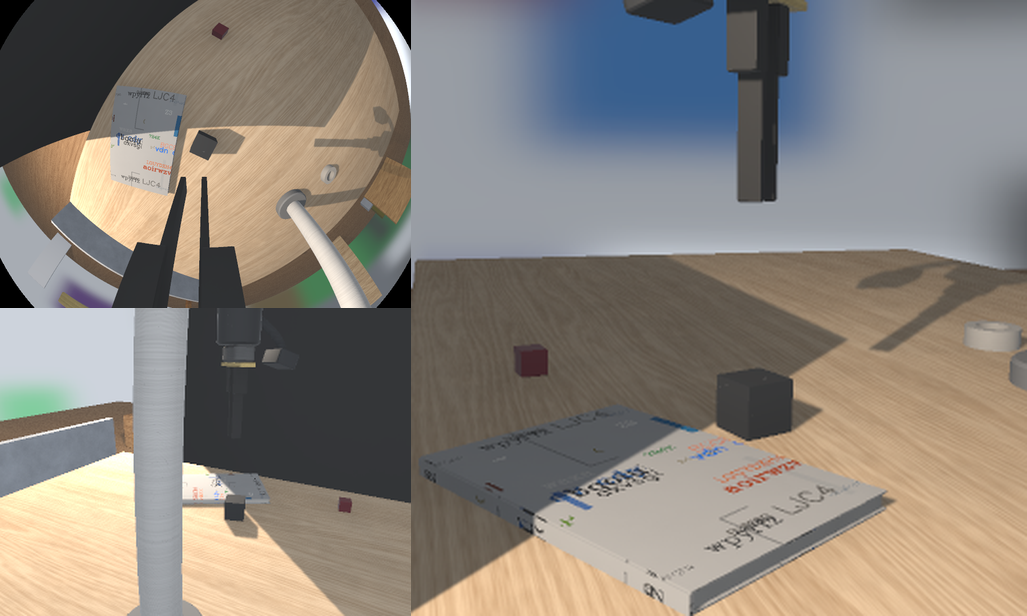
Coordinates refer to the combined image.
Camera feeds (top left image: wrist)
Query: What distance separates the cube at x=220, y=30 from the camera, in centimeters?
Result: 18.6 cm
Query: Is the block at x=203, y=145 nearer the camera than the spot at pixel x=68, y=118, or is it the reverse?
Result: the block at x=203, y=145
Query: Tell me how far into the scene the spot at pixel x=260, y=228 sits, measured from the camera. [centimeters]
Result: 35.5 cm
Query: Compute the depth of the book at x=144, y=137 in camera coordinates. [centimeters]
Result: 25.5 cm
